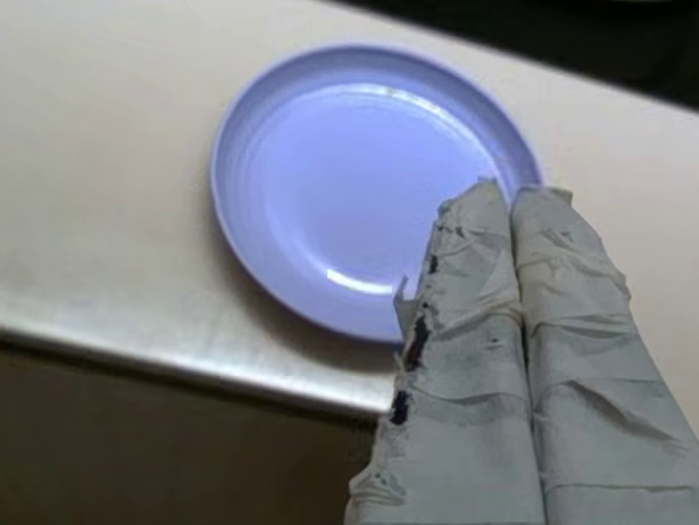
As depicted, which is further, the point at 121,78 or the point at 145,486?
the point at 145,486

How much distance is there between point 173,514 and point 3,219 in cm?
41.9

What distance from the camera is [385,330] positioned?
47.3 centimetres

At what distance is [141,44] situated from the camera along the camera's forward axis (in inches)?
21.21

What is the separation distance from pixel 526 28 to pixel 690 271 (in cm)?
20.3

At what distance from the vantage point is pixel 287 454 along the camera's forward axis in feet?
1.852

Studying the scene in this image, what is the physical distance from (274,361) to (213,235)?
8.0cm

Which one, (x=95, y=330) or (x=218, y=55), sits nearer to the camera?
(x=95, y=330)

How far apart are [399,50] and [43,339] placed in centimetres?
26.5

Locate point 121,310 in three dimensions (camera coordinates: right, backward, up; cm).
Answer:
(-11.7, -46.8, -2.5)

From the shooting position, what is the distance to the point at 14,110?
0.506 metres

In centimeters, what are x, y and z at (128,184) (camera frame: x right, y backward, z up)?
(-12.1, -49.9, 4.3)

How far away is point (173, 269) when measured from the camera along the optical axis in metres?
0.482

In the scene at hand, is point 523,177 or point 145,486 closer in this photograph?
point 523,177

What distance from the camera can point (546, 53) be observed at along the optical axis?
1.962ft

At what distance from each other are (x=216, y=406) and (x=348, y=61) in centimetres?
22.0

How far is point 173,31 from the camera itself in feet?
1.793

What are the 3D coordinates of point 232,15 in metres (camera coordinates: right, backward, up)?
(-0.072, -0.560, 0.155)

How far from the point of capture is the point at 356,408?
469 mm

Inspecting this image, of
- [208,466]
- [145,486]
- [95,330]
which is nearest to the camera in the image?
[95,330]

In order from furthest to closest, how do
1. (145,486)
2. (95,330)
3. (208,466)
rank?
(145,486), (208,466), (95,330)

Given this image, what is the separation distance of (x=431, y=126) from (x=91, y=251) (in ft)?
0.705

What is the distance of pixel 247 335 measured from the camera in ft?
1.555
